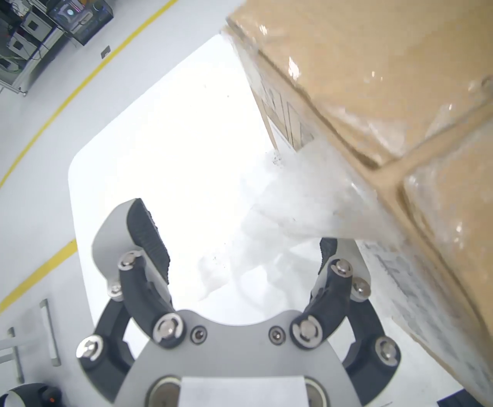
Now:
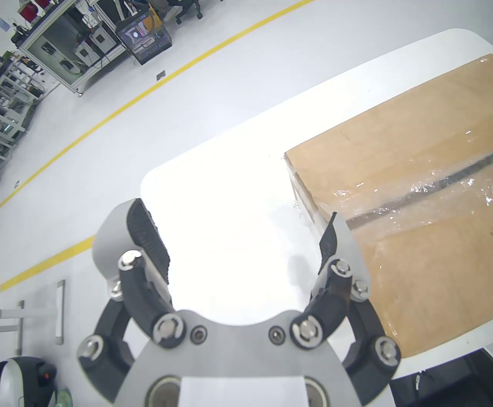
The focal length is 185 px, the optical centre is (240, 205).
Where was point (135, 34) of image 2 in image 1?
[70, 11]
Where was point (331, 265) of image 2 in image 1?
on the gripper
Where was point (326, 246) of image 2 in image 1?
on the gripper
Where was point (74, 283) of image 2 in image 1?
[57, 300]
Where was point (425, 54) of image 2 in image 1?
out of view
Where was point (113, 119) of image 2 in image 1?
[61, 112]
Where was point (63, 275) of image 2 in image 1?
[44, 294]
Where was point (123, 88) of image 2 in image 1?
[67, 75]
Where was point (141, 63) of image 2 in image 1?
[83, 43]
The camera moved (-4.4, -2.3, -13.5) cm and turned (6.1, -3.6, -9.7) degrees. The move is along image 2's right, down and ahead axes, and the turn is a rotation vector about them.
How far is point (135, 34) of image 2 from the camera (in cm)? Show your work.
Same point in image 1: (70, 11)
Lens distortion: too large to triangulate
Depth by eye ≈ 206.0 cm
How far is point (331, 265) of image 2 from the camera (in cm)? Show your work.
Same point in image 1: it moves with the camera, so can't triangulate
Depth by eye ≈ 8.5 cm
